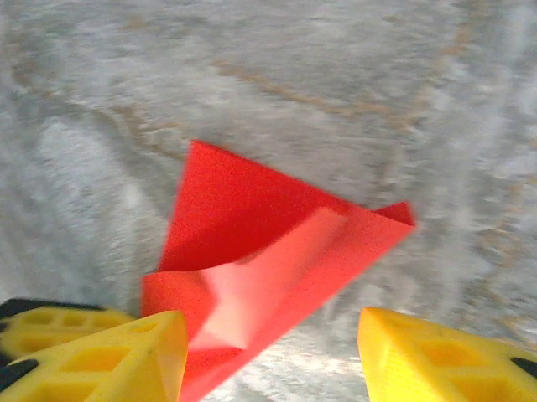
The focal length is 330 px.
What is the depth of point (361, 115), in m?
0.108
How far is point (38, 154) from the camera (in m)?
0.170
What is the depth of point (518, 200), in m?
0.095
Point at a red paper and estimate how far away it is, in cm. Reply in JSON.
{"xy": [262, 246], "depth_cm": 12.5}
